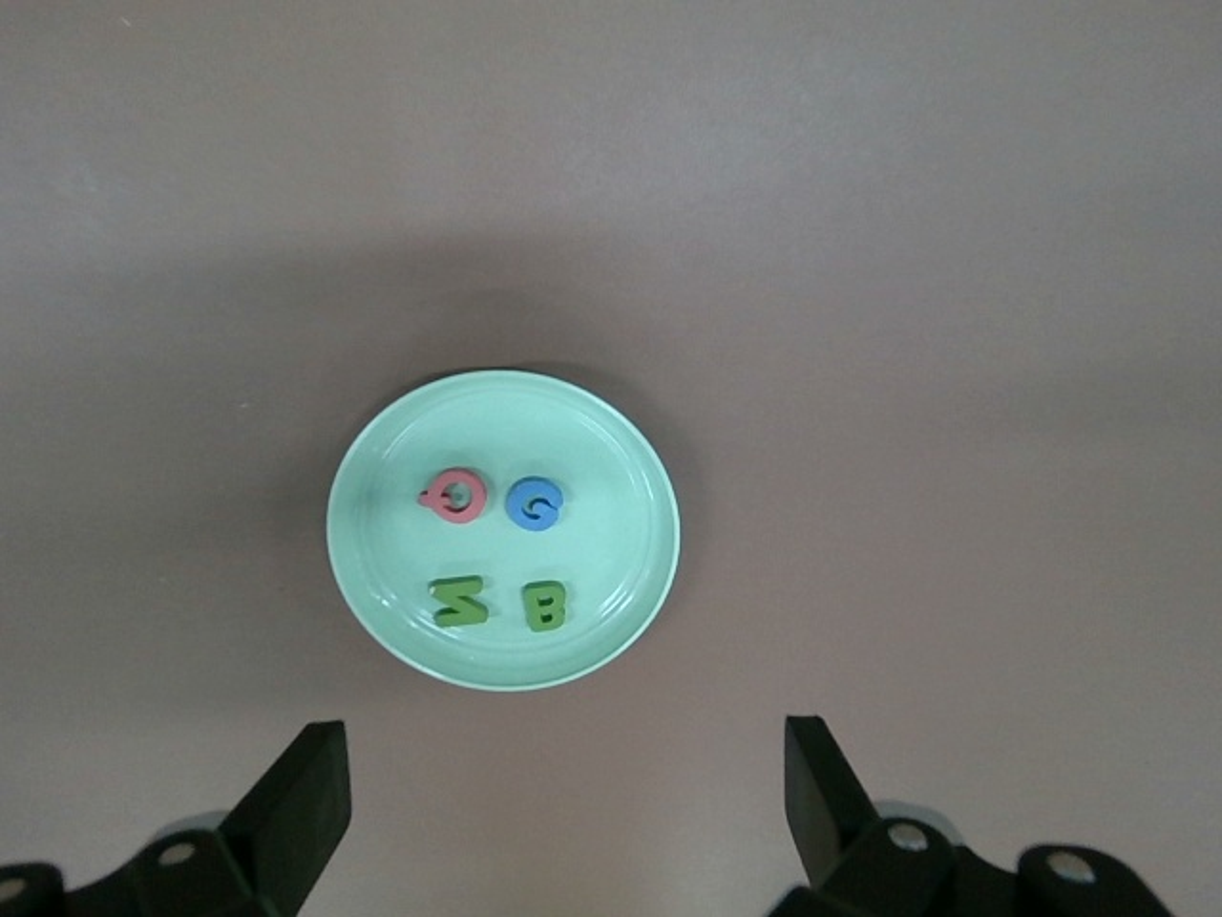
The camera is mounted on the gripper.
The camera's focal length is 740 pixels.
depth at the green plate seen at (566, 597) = 45 cm.
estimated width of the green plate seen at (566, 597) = 20 cm.
